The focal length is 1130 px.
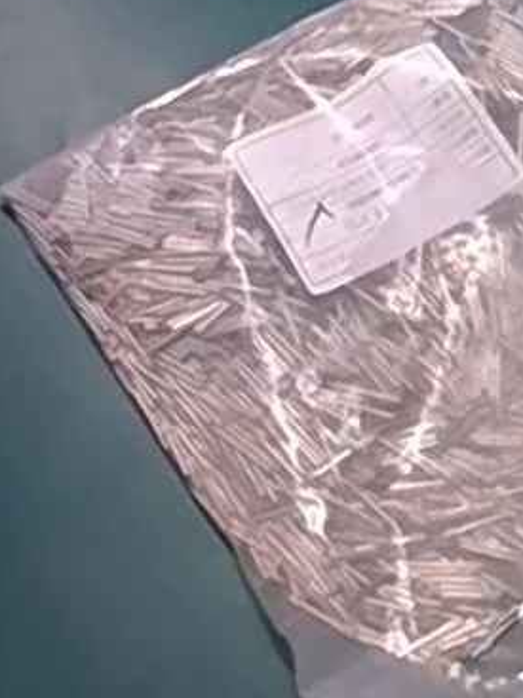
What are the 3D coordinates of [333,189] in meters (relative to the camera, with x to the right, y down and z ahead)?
(0.023, -0.051, 0.359)

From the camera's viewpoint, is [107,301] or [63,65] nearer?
[107,301]

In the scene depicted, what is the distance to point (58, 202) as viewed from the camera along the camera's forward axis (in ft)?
1.25

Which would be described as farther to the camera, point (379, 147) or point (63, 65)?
point (63, 65)

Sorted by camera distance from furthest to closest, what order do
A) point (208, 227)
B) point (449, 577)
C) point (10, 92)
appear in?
point (10, 92)
point (208, 227)
point (449, 577)

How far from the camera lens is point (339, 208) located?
356mm

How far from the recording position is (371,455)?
343 mm

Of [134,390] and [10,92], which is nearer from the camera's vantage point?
[134,390]

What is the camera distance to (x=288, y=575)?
1.114ft

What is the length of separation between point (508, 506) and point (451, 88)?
0.13 meters

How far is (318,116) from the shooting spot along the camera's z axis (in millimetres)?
369

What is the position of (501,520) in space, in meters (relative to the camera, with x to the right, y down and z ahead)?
(0.071, 0.050, 0.339)

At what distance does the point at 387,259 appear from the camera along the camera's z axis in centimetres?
35.1

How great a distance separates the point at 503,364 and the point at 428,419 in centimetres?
3.0

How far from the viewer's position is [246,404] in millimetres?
350

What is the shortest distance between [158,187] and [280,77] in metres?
0.06

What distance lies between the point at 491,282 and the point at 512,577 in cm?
8.9

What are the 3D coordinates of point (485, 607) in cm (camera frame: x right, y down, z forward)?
(6.4, 7.3, 33.0)

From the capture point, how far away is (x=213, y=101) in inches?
15.09

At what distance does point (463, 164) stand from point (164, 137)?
101 mm

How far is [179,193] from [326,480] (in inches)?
4.15

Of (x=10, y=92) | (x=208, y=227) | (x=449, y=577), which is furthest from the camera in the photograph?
(x=10, y=92)

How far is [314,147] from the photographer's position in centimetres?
36.4
